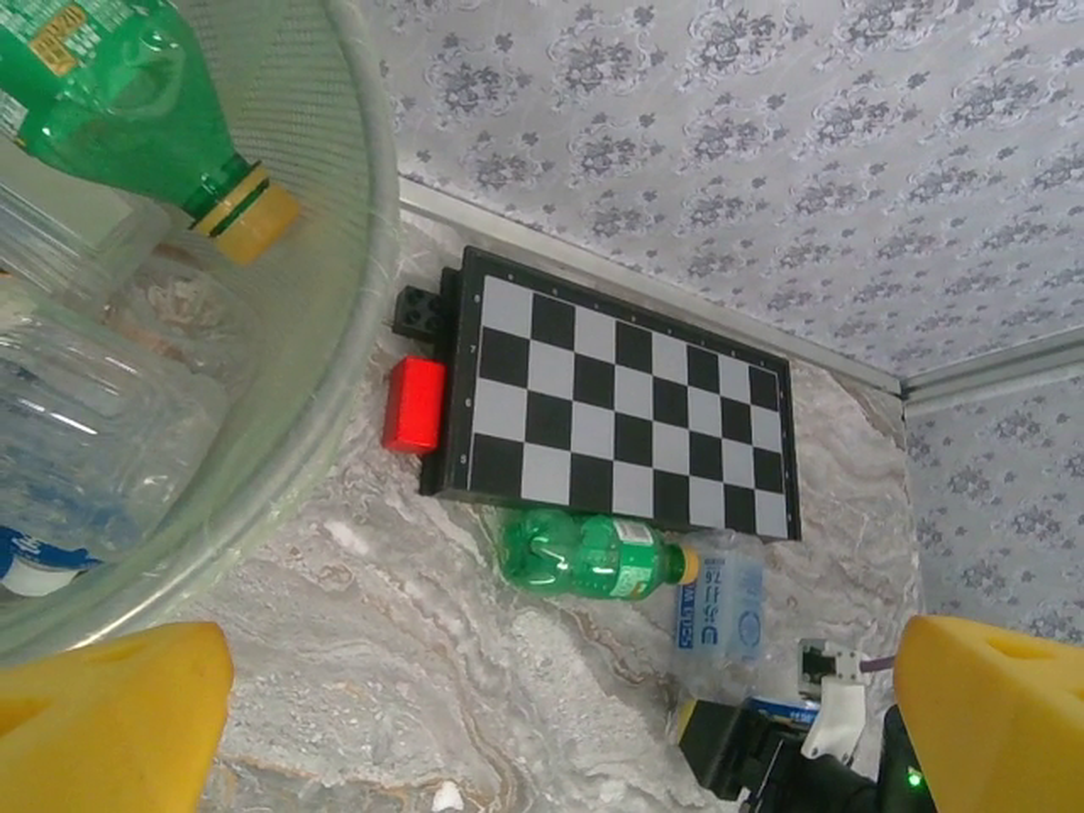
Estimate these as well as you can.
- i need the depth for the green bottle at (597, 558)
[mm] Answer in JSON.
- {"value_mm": 461}
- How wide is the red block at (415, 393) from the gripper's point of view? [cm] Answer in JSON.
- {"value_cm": 3.5}
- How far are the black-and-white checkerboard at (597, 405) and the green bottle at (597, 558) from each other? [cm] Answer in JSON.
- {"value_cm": 12.0}
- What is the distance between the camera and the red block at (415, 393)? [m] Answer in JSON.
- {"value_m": 0.447}
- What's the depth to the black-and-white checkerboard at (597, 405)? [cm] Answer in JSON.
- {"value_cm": 51.7}
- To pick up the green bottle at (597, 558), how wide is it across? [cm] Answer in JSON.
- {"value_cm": 5.7}
